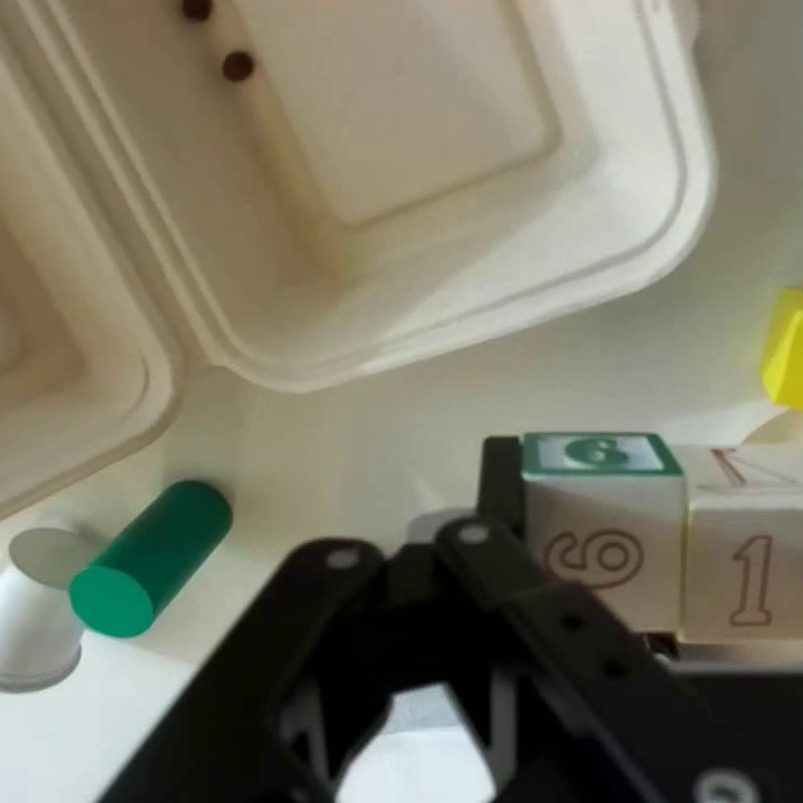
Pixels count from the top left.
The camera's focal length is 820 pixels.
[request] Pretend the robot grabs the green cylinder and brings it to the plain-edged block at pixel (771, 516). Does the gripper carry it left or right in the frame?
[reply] Right
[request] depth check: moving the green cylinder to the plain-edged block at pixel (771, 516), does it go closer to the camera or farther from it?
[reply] Closer
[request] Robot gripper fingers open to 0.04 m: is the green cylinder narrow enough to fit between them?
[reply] Yes
